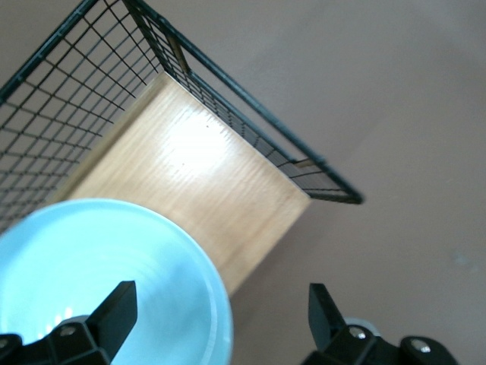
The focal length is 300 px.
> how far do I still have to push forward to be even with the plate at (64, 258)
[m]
0.048 m
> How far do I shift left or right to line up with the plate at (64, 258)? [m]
Left: 0.119 m
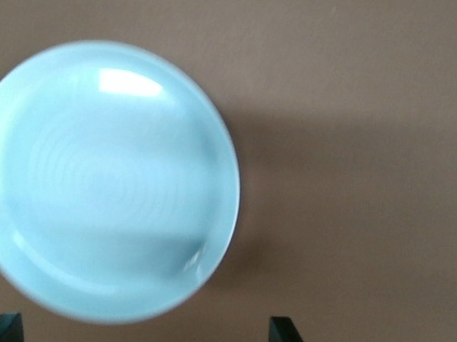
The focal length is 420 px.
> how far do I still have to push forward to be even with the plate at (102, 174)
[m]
0.124 m
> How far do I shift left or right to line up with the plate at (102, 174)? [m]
Left: 0.039 m
